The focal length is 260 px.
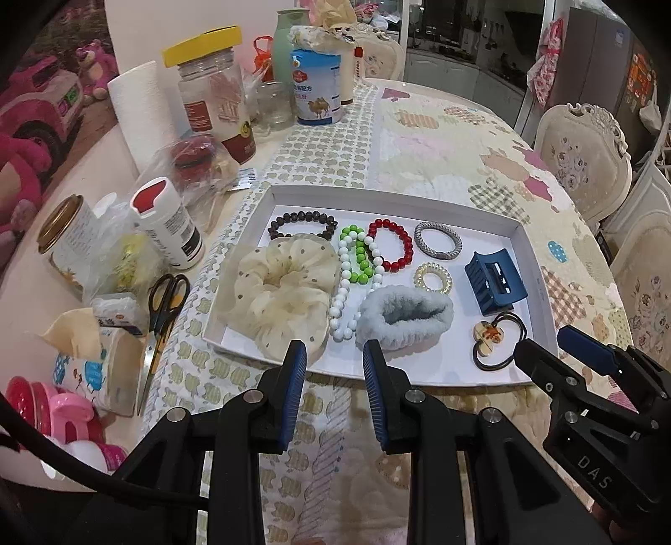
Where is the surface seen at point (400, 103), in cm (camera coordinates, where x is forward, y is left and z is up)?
(56.6, -17.6, 48.5)

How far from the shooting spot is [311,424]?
192mm

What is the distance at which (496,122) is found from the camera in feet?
1.844

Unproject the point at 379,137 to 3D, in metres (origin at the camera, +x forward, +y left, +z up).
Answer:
(0.439, -0.086, 0.279)

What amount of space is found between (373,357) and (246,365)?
0.513ft

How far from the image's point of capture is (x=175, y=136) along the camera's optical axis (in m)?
0.302

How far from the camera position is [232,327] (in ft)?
0.760

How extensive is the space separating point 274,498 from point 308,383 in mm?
111

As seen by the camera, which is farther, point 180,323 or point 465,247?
point 465,247

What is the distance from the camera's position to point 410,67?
2.171m

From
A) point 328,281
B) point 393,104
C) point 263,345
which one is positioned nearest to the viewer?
point 263,345

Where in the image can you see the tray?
(419, 379)

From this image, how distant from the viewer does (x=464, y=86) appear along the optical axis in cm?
220.7

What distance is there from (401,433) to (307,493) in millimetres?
163

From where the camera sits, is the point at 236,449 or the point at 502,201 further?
the point at 502,201

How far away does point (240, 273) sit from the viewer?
23.0 cm

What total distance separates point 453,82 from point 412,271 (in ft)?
11.115

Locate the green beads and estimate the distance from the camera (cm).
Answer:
(360, 255), 26.8 cm

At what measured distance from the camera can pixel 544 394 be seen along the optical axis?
18.7cm
